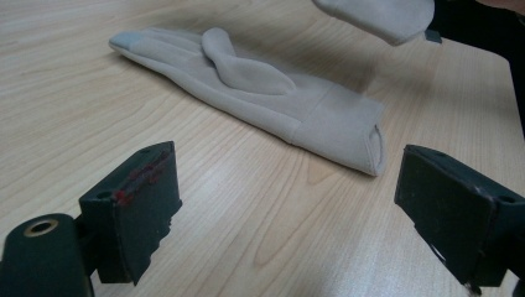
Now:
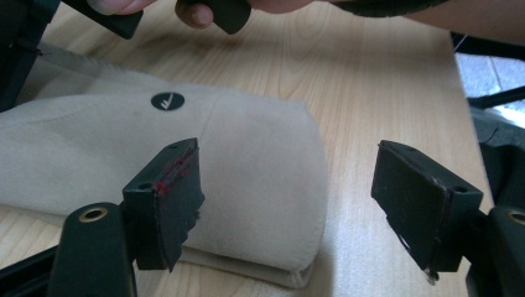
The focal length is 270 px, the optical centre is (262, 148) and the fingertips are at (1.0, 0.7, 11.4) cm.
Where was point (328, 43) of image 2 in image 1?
[408, 70]
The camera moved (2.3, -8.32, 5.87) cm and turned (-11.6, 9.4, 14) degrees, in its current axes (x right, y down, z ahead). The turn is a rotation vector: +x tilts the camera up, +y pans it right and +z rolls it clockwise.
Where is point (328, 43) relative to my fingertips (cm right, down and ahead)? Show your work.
In image 1: (408, 70)
Lens distortion: small
With the camera's turn undone = (408, 70) rotated by (11.6, -9.4, -14) degrees = (336, -15)
Parallax in y = -15 − 43 = -58 px
Pixels from centre = -15 − 148 = -163 px
Depth = (focal length × move down − pixels from centre × move ahead) ÷ parallax = (270 × (-8.32) − (-163) × 5.87) ÷ (-58) = (-2246.4 − (-956.81)) ÷ (-58) = -1289.59 ÷ (-58) = 22.2 cm
Right of the camera = (x − centre x) × depth ÷ focal length = (328 − 262) × 22.2 ÷ 270 = 5.4 cm
Down from the camera = (y − centre y) × depth ÷ focal length = (43 − 148) × 22.2 ÷ 270 = -8.6 cm
Offset = (right, down, depth) − fingertips = (5.4, -8.6, 22.2) − (1.0, 0.7, 11.4) = (4.4, -9.3, 10.8) cm
Between the fingers? no
